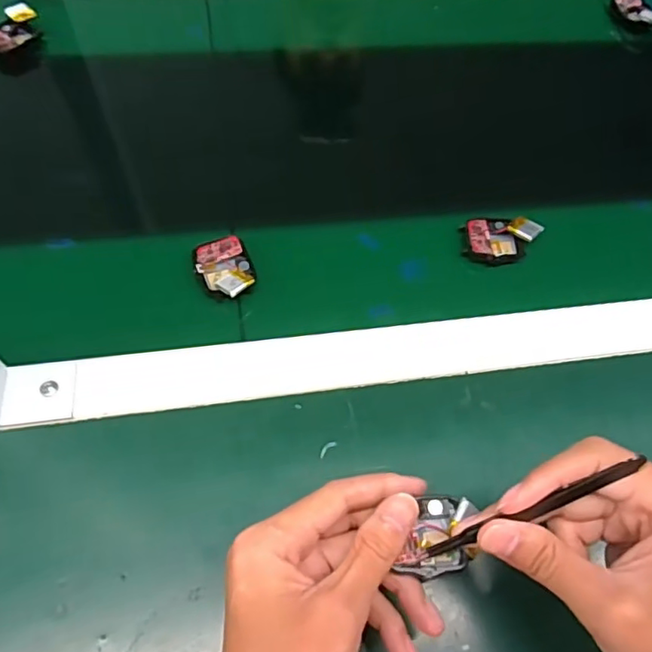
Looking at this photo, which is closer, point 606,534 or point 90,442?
point 606,534

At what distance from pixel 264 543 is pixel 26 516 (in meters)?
0.15

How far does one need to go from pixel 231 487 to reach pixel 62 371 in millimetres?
131

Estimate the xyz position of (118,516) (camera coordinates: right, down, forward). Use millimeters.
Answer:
(-114, 108, 329)

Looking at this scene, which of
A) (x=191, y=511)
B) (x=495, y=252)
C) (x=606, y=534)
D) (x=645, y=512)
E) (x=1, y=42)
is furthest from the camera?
(x=1, y=42)

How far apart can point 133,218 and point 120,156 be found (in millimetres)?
96

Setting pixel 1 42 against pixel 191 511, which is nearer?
pixel 191 511

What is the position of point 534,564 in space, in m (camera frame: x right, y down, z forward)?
(0.093, 0.107, 0.247)

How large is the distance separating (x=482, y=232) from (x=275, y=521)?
26.6 centimetres

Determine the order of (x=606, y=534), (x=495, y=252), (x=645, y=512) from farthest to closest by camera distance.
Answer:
(x=495, y=252) → (x=606, y=534) → (x=645, y=512)

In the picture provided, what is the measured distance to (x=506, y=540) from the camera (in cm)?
25.1

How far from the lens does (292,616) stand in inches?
9.54

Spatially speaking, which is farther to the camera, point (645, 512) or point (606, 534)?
point (606, 534)

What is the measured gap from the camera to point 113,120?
2.382 ft

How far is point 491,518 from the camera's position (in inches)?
10.07

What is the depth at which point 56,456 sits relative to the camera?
0.34m

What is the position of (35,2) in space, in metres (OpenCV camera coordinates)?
(-0.271, -0.304, 0.575)

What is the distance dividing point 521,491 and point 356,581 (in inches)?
3.27

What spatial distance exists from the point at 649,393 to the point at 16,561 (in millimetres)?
391

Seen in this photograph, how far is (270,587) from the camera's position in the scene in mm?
250

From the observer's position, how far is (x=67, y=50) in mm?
622

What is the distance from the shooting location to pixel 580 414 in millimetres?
362

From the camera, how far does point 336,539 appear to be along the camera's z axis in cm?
29.5
